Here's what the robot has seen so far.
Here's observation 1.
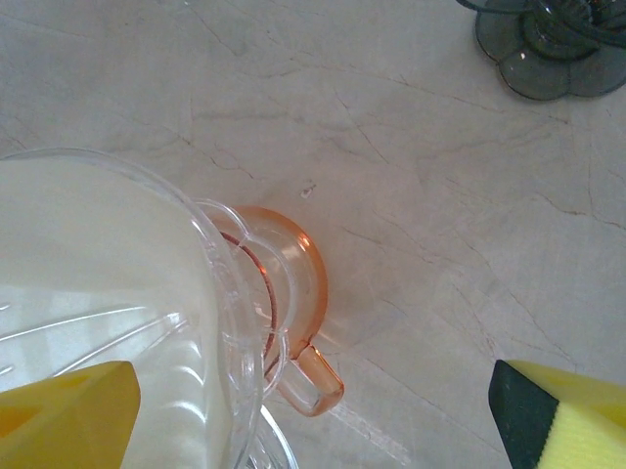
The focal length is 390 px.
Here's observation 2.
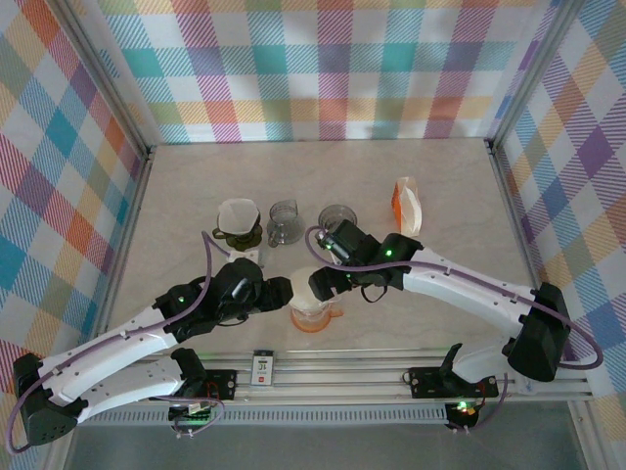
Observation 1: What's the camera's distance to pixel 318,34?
roughly 9.8 inches
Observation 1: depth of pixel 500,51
roughly 8.7 inches
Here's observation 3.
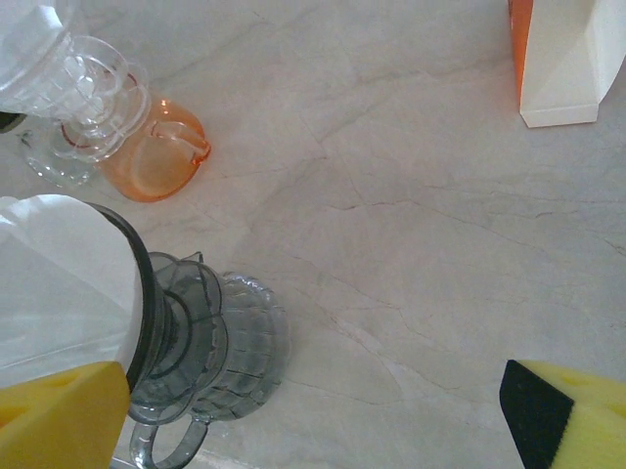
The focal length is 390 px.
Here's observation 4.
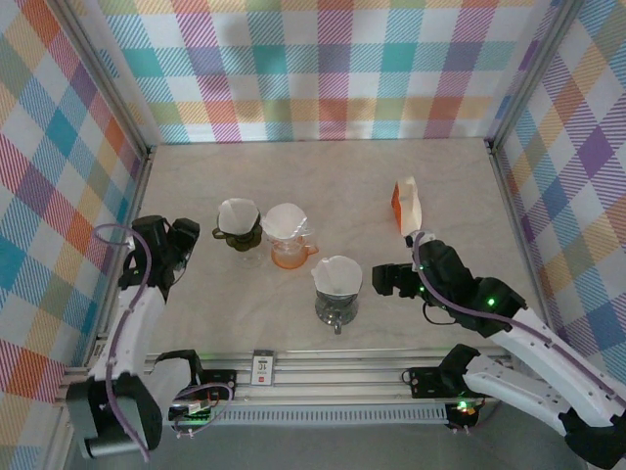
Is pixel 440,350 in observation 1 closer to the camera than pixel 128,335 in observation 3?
nope
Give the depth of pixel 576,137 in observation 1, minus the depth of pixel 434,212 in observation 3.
-2.8 inches
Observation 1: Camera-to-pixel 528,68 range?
roughly 8.6 inches
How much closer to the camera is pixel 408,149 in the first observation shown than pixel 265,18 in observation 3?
6.6 inches
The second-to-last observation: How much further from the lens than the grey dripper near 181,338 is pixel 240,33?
roughly 8.5 inches
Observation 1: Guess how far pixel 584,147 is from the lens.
roughly 8.8 inches
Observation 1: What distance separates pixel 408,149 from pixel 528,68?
roughly 3.1 inches
